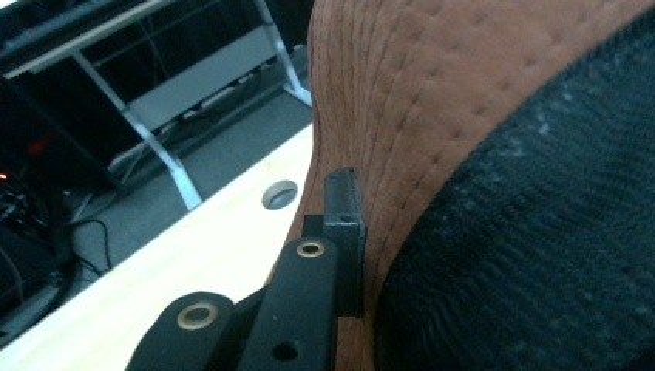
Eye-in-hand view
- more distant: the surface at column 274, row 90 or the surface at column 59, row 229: The surface at column 274, row 90
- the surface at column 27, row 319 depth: 119 centimeters
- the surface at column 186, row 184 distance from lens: 159 centimeters
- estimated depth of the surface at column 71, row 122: 150 centimeters
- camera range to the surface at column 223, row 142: 173 centimeters
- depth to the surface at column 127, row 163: 180 centimeters
